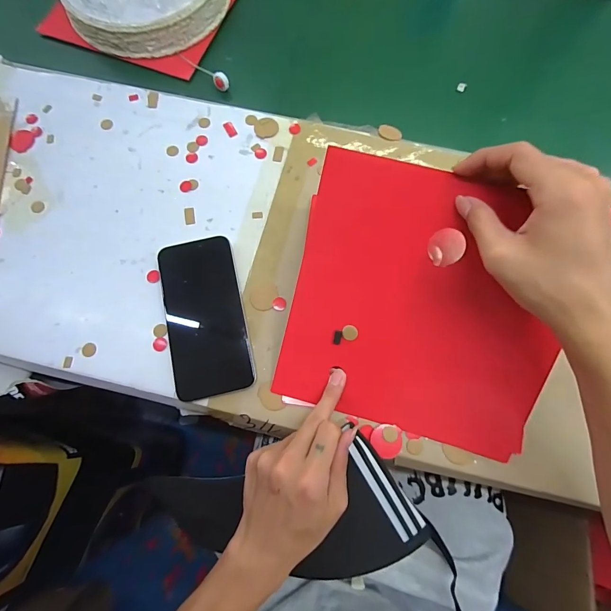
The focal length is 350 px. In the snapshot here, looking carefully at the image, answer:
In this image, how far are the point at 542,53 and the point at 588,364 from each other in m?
0.555

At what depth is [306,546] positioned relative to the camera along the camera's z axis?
26.8 centimetres

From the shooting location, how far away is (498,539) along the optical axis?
0.438 metres

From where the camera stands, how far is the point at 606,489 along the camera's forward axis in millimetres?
238

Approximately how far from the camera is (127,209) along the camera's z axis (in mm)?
380

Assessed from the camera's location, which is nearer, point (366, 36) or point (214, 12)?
point (214, 12)

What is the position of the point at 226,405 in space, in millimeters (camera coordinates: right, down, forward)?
(-74, 95, 326)

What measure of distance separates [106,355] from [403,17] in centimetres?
62.0

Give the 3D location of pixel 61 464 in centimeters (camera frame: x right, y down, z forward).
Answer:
(-30.8, 20.0, 43.5)

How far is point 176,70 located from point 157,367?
1.219ft

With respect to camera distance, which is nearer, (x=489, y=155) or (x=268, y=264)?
(x=489, y=155)

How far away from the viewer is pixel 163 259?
13.93 inches

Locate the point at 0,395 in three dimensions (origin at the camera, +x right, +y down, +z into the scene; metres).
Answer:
(-0.327, 0.096, 0.371)

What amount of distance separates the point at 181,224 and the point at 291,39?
0.344 m

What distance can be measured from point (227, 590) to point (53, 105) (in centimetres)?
54.3

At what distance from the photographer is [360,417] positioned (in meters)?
0.320

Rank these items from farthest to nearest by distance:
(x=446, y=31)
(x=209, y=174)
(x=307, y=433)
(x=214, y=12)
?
(x=446, y=31) > (x=214, y=12) > (x=209, y=174) > (x=307, y=433)

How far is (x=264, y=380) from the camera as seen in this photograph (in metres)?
0.332

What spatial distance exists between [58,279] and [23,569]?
369 millimetres

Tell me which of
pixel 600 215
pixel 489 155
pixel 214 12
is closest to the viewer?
pixel 600 215

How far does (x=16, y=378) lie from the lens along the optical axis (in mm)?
380

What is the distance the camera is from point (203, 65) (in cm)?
44.0

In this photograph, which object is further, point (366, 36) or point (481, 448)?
point (366, 36)
